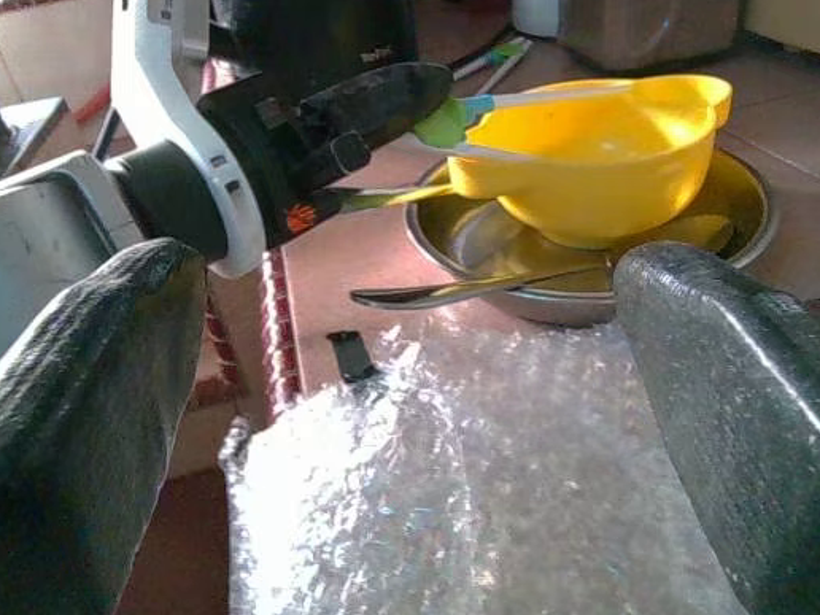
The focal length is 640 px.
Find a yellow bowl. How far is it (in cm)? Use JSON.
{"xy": [623, 181], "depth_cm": 25.0}
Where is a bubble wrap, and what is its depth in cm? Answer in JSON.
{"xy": [490, 483], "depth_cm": 17.8}
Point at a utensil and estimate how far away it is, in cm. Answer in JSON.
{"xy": [704, 231], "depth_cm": 27.5}
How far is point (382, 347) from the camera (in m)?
0.269
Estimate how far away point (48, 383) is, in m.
0.062
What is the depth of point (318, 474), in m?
0.200
